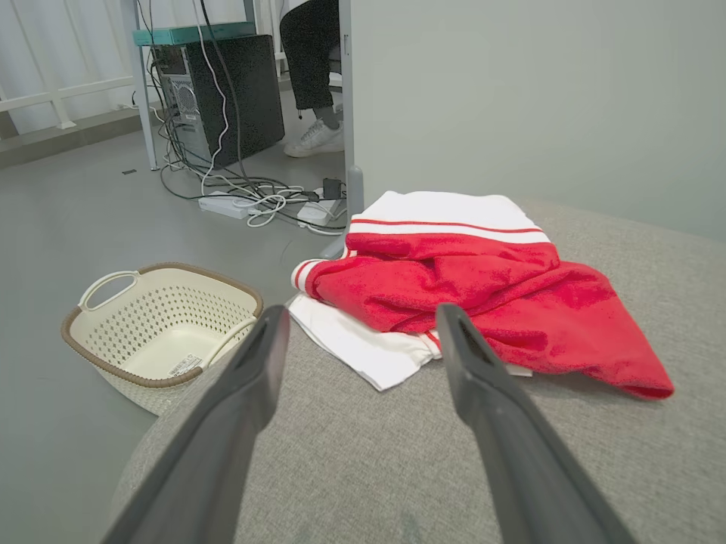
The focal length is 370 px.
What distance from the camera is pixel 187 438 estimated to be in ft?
0.214

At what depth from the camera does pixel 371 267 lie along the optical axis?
25.6 centimetres

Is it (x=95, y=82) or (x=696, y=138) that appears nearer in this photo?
(x=696, y=138)

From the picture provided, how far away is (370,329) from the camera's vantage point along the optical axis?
0.779 ft

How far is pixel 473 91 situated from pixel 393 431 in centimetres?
59.8

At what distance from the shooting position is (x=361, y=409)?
0.687 feet

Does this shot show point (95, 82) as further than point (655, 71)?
Yes

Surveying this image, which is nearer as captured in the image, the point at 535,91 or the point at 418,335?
the point at 418,335

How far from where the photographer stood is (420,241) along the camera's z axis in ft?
0.855

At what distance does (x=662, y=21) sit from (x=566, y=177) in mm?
242

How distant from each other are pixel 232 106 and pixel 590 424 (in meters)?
1.301

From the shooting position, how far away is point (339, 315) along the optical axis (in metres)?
0.251

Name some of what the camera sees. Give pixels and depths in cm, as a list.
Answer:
- computer (221,99): 115.5 cm

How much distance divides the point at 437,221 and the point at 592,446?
0.168 meters

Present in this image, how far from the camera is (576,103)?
0.553 metres

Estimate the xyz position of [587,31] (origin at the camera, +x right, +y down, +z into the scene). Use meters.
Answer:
(0.315, -0.338, 0.498)

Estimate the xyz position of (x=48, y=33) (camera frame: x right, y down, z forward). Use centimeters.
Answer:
(-115.0, -87.3, 130.8)

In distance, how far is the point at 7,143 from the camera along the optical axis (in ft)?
4.412
